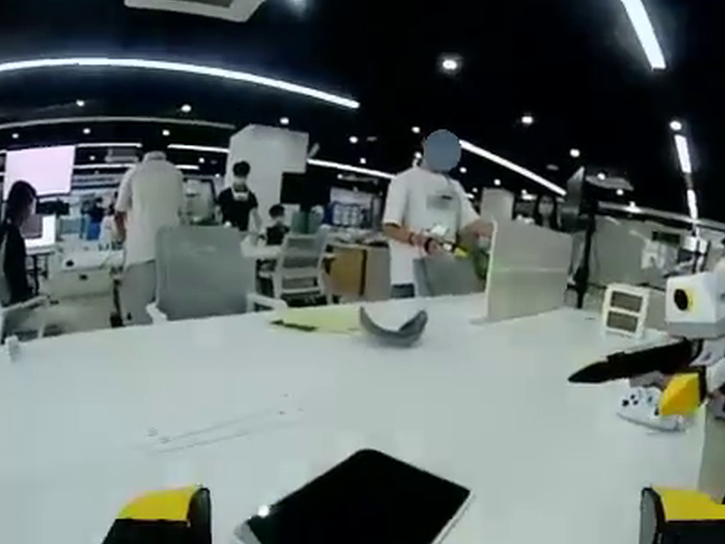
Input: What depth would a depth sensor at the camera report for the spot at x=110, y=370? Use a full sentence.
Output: Measured from the camera, the spot at x=110, y=370 is 2.1ft away.
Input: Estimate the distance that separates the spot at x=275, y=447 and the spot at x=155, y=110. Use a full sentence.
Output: The actual distance between the spot at x=275, y=447 and the spot at x=155, y=110 is close to 19.9ft.
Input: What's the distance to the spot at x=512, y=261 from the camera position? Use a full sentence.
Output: The camera sees the spot at x=512, y=261 at a depth of 4.1ft.
